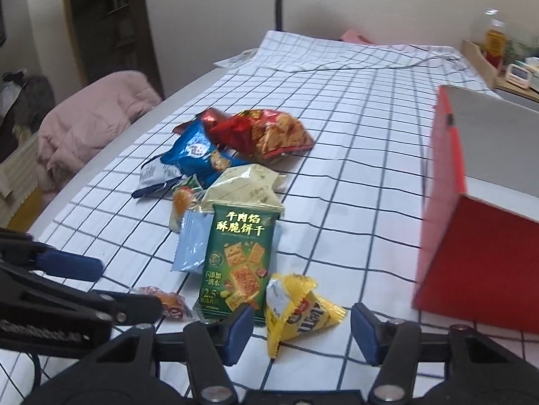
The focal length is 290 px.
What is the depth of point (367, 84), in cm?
56.8
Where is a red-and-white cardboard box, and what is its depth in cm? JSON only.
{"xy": [523, 240], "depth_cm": 12.5}
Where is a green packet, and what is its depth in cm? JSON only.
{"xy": [235, 279], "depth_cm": 20.5}
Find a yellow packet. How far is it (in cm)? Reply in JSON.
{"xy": [294, 311], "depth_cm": 17.4}
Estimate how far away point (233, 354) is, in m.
0.096
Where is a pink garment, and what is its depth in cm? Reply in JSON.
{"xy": [79, 127], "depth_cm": 74.7}
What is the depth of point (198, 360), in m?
0.070
